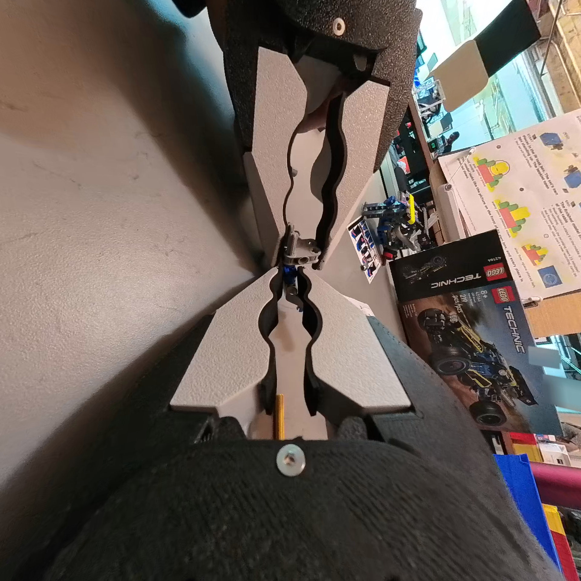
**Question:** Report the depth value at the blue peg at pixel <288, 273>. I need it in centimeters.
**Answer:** 14.8 centimeters or so.

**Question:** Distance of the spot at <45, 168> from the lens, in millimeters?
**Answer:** Roughly 85 millimeters.

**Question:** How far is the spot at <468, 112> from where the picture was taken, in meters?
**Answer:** The camera is 4.874 meters from the spot at <468, 112>.

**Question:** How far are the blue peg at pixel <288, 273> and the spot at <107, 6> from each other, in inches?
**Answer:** Looks like 6.1 inches.

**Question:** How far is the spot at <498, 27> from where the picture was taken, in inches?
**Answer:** It's roughly 53.8 inches from the lens.

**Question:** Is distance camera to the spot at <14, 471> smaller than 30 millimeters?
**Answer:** nope

